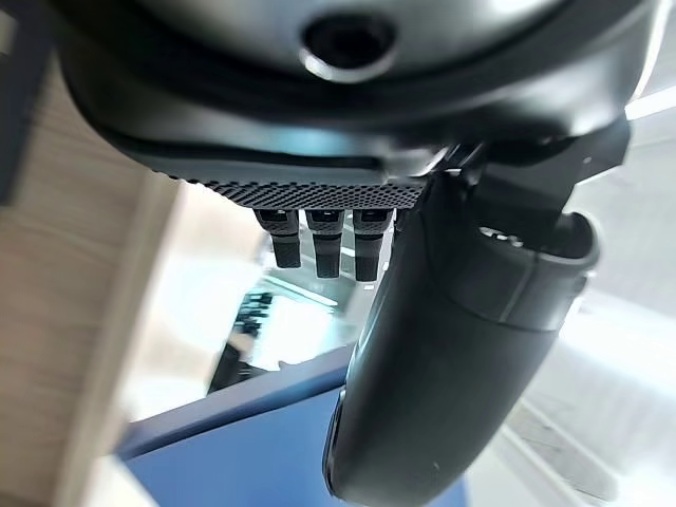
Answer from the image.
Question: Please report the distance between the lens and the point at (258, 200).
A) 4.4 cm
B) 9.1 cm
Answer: B

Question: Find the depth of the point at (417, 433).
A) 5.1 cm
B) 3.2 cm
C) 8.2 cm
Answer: C

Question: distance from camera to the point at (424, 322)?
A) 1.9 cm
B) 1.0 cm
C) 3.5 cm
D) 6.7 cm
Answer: D

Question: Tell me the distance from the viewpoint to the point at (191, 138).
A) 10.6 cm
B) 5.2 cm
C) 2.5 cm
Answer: B

